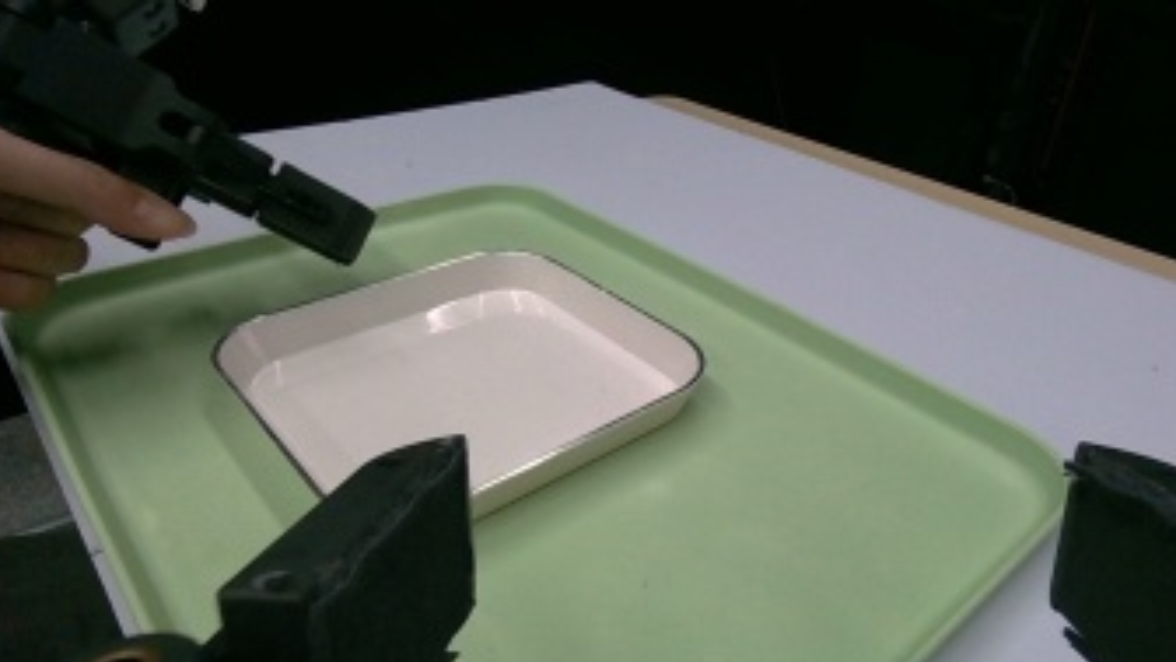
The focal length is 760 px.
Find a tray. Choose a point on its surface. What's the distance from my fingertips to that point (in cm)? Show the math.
Where the fingertips would meet: at (748, 464), depth ≈ 11.2 cm
Tray: at (484, 348), depth ≈ 33.7 cm
Forward = object depth − fingertip depth = 33.7 − 11.2 = 22.5 cm
Right of the fingertips ≈ -9.9 cm
Down from the fingertips ≈ -3.8 cm
Straight-line distance = √(forward² + right² + down²) = √(22.5² + (-9.9)² + (-3.8)²) = 24.9 cm
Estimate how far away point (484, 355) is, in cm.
33.3
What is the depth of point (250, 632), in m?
0.062
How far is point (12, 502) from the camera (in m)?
0.985
